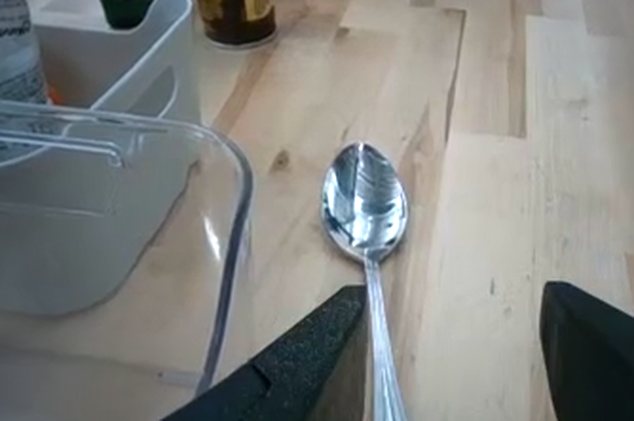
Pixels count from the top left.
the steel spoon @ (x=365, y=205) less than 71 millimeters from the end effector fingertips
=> No
